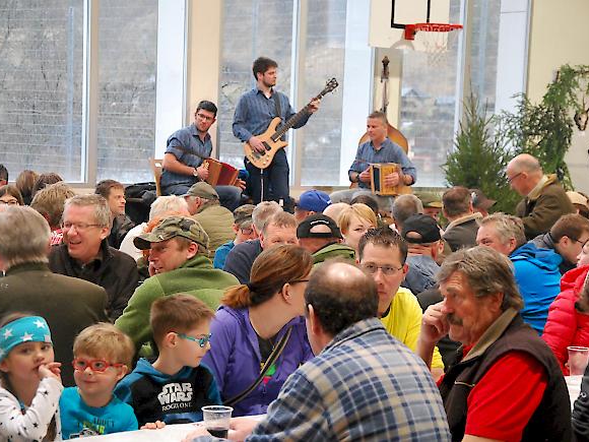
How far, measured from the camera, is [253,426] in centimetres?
312

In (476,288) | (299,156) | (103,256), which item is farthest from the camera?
(299,156)

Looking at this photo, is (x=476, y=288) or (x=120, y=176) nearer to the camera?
(x=476, y=288)

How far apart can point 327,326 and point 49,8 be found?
9436mm

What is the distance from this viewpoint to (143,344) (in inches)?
164

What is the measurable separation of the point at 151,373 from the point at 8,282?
622mm

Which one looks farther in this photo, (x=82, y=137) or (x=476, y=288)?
(x=82, y=137)

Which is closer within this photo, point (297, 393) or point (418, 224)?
point (297, 393)

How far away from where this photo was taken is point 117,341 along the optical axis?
342 centimetres

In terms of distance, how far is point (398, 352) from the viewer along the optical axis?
2.59 m

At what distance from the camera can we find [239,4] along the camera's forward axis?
1270 centimetres

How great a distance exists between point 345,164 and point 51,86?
450 cm

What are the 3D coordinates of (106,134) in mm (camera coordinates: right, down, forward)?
(-2197, -1007, 11845)

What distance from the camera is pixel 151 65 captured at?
12113 millimetres

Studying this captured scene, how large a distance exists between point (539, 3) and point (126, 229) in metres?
10.2

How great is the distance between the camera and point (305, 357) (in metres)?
4.02

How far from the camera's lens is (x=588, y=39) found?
15.7m

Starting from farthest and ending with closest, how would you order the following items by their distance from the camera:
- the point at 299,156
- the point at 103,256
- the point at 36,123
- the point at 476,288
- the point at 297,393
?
the point at 299,156, the point at 36,123, the point at 103,256, the point at 476,288, the point at 297,393

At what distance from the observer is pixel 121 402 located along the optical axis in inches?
134

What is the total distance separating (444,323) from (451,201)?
4.32 metres

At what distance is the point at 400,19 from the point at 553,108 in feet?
9.72

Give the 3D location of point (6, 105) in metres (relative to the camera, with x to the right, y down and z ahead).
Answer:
(-3.12, -1.25, 11.00)

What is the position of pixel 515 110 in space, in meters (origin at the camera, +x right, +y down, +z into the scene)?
(3.42, -1.71, 15.65)
